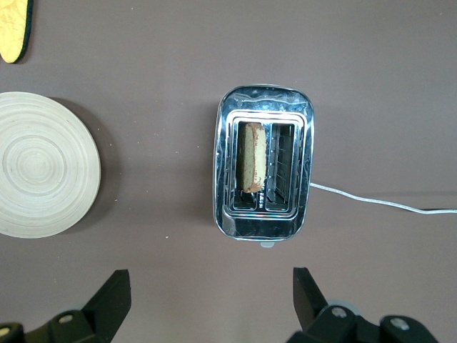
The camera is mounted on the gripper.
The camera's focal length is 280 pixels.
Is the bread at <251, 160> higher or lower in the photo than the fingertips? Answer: higher
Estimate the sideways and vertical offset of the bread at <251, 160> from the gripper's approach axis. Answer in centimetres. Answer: 4.4 cm right and 5.0 cm up
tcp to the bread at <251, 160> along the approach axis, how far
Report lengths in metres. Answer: 0.241 m
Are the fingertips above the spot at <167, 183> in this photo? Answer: no
